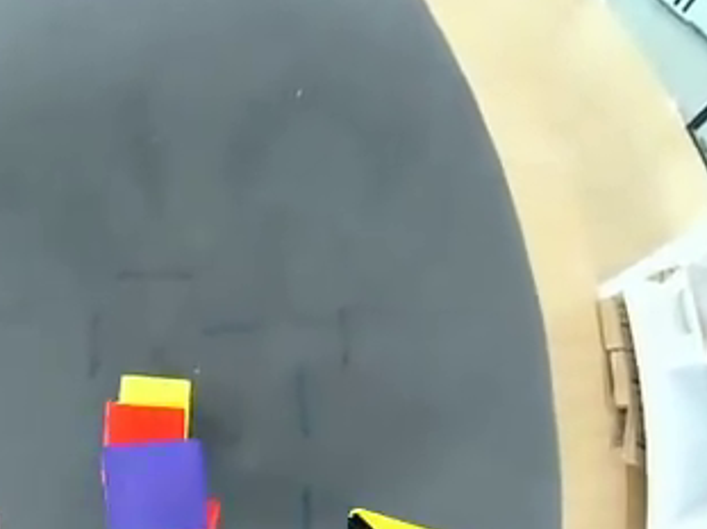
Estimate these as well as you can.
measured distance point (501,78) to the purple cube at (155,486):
195.5 cm
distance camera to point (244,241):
32.9 cm
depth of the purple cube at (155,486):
13.6 cm
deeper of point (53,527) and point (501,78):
point (501,78)
